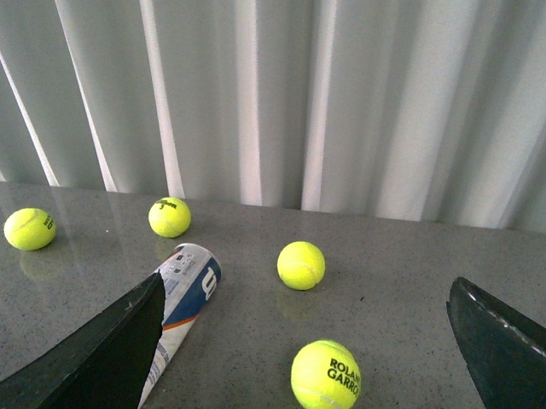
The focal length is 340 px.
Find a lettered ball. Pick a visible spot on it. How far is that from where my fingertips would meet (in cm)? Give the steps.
Where the fingertips would meet: at (300, 284), depth ≈ 10.0 cm
Lettered ball: at (326, 375), depth ≈ 30.2 cm
Forward = object depth - fingertip depth = 30.2 - 10.0 = 20.2 cm
Right of the fingertips ≈ 3.9 cm
Down from the fingertips ≈ 12.7 cm
Total distance = √(forward² + right² + down²) = √(20.2² + 3.9² + 12.7²) = 24.2 cm
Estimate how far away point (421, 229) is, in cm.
63.5
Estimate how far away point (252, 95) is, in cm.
57.1
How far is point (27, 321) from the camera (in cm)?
42.5
